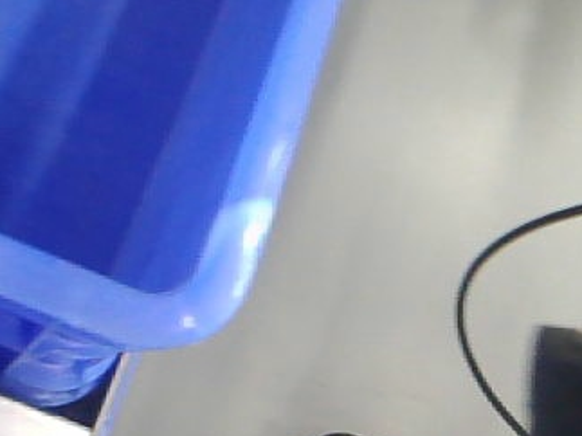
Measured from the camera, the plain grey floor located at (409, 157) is 133.0 centimeters away.
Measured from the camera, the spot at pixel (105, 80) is 42.9 centimeters away.
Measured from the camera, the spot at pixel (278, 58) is 27.4 centimeters away.
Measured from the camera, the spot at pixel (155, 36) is 44.7 centimeters away.
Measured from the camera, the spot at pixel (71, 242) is 39.6 centimeters away.
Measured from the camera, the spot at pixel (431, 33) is 142.3 centimeters away.
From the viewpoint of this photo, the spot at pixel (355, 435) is 114.8 centimeters away.
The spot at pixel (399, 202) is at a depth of 129.7 centimeters.
